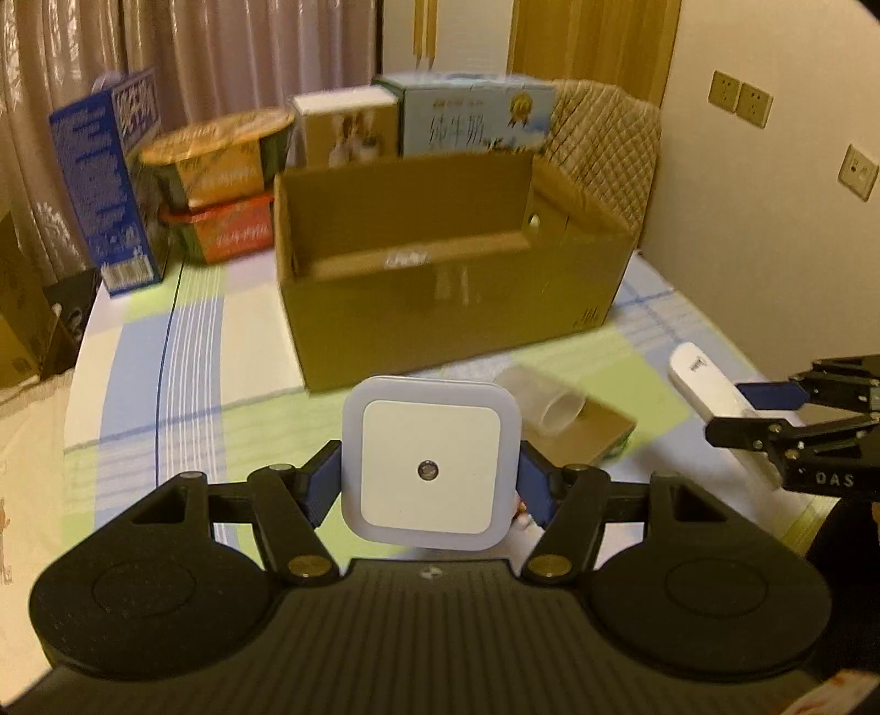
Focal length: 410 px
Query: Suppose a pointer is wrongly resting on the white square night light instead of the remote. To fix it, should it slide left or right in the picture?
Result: Right.
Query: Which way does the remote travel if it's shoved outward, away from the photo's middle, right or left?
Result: Right.
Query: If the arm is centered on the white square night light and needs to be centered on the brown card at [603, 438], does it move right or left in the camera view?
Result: Right.
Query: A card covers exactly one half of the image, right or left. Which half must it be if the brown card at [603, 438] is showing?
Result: Left.
